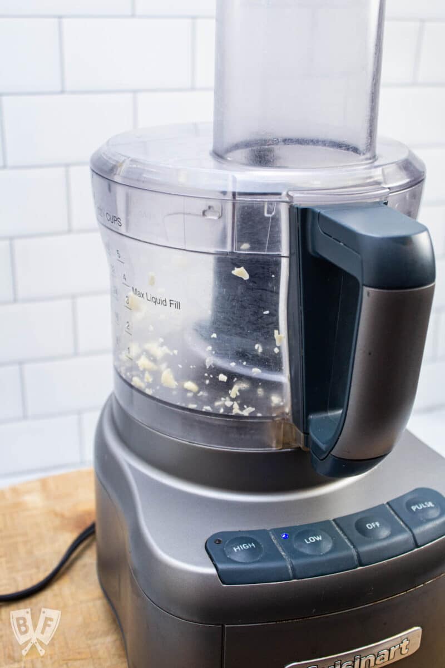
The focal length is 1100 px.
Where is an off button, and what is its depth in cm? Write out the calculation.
Position in the image: (376, 534)
Endpoints: (334, 520), (414, 548)
Size in pixels = √((414 - 334)² + (548 - 520)²) = 85 px
Physical size ≈ 4.6 cm
Depth = focal length · physical size / size in pixels = 1100 · 4.6 / 85 = 59.5 cm
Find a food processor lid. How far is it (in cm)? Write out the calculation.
Position in the image: (237, 180)
Endpoints: (93, 158), (421, 180)
Size in pixels = √((421 - 93)² + (180 - 158)²) = 329 px
Physical size ≈ 17.8 cm
Depth = focal length · physical size / size in pixels = 1100 · 17.8 / 329 = 59.5 cm
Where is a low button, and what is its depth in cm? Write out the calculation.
Position in the image: (315, 549)
Endpoints: (273, 535), (356, 561)
Size in pixels = √((356 - 273)² + (561 - 535)²) = 87 px
Physical size ≈ 4.7 cm
Depth = focal length · physical size / size in pixels = 1100 · 4.7 / 87 = 59.4 cm
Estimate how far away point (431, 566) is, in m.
0.610
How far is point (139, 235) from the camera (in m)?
0.619
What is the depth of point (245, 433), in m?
0.627
